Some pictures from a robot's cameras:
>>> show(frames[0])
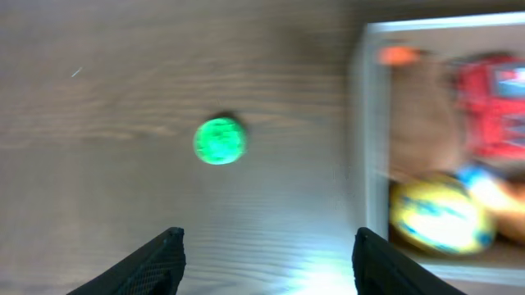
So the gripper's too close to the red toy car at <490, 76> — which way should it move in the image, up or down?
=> down
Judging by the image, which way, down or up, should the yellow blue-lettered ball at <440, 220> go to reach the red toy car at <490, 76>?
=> up
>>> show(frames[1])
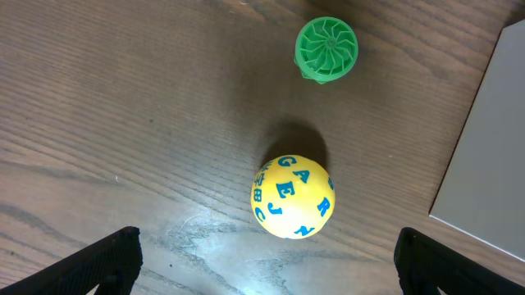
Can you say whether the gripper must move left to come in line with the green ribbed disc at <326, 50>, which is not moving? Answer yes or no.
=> No
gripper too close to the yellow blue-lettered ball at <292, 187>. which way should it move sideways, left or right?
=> left
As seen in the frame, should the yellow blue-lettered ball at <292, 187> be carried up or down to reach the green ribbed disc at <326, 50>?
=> up
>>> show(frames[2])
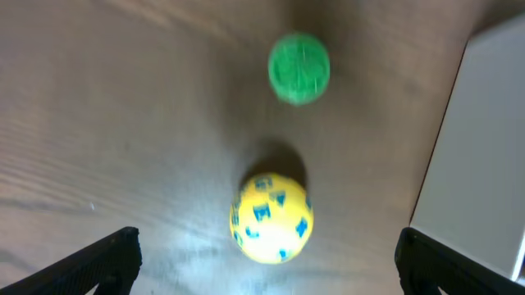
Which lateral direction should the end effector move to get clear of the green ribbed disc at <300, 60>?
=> left
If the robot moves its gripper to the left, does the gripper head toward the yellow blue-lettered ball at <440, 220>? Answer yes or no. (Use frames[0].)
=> No
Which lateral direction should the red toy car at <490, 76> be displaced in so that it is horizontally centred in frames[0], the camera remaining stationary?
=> left
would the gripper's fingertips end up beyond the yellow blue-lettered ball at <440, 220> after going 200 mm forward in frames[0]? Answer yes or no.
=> Yes
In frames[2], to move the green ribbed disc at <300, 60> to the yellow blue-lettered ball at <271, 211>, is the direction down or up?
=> down
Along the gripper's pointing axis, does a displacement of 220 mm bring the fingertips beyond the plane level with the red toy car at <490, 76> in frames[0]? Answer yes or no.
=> Yes
